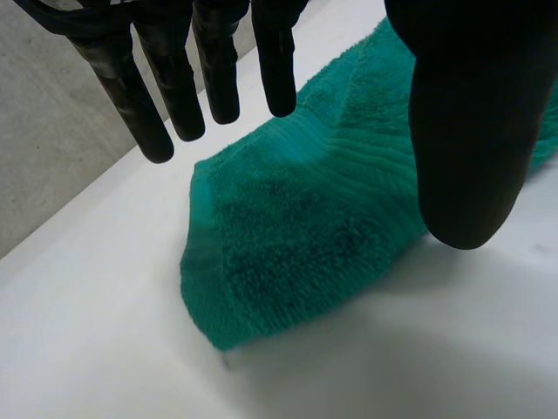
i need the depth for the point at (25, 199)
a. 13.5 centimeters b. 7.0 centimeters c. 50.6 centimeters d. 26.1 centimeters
c
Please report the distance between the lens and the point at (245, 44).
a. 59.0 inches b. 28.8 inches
b
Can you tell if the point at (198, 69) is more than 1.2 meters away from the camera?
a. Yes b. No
b
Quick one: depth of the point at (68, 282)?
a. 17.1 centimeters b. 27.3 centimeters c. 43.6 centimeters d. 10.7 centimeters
b
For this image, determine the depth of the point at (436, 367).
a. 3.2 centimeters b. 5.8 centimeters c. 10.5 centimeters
c
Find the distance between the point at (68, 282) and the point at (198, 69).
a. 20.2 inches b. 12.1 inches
a
